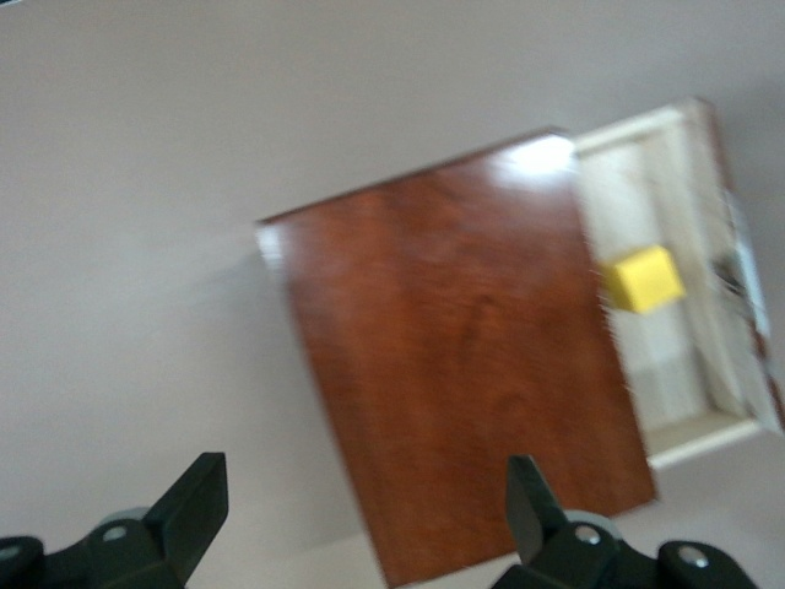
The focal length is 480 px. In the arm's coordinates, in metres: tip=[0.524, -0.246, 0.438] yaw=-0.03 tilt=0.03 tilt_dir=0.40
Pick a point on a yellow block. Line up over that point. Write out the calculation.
Yellow block: at (642, 281)
Spot straight below the gripper: (375, 353)
Error right in the picture ≈ 0.260 m
Error up in the picture ≈ 0.053 m
Picture right, in the arm's axes = (cos(yaw), sin(yaw)) = (cos(-0.03), sin(-0.03)) = (1.000, -0.030)
Picture up, in the arm's axes = (-sin(yaw), cos(yaw)) = (0.030, 1.000)
Move = error right × picture right + error up × picture up = 0.260 × (1.000, -0.030) + 0.053 × (0.030, 1.000) = (0.262, 0.045) m
New position = tip + move = (0.524, -0.246) + (0.262, 0.045) = (0.786, -0.201) m
Distance to move = √(0.262² + 0.045²) = 0.266 m
Lined up before moving (within 0.02 m)? 0.266 ≥ 0.02, so no
